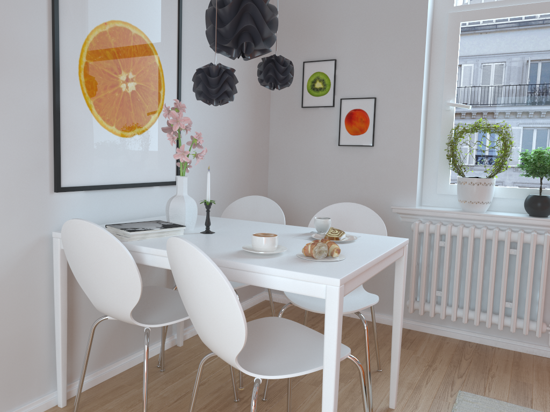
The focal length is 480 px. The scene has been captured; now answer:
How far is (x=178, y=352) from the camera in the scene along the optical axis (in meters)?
2.66

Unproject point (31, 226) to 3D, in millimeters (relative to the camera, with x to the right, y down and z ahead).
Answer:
(-932, 106, 1935)

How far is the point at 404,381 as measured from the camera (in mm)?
2391

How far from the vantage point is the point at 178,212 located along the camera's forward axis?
208 centimetres

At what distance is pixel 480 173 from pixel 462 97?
0.50m

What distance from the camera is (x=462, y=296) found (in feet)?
9.73

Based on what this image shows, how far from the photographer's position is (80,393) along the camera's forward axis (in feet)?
6.51

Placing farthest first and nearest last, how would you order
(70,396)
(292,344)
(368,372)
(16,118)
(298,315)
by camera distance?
(298,315) → (70,396) → (368,372) → (16,118) → (292,344)

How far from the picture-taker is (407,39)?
9.91ft

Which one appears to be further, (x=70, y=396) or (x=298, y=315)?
(x=298, y=315)

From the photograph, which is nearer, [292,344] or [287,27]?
[292,344]

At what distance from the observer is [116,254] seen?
5.45 feet

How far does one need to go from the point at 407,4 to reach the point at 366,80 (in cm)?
52

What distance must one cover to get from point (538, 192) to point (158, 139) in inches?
88.6

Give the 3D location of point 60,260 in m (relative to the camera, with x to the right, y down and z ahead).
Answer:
(-0.83, 0.25, 1.99)

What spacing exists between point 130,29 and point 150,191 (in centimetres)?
81

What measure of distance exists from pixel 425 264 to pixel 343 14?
5.70 ft

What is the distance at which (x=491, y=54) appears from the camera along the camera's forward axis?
2.94 m

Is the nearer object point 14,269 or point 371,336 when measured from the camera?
point 14,269

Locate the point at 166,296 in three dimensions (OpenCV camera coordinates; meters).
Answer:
(-0.43, 0.44, 2.17)

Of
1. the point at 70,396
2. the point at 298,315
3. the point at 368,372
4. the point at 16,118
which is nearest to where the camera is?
the point at 16,118

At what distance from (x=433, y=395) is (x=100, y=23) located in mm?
2316

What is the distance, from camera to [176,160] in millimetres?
2667
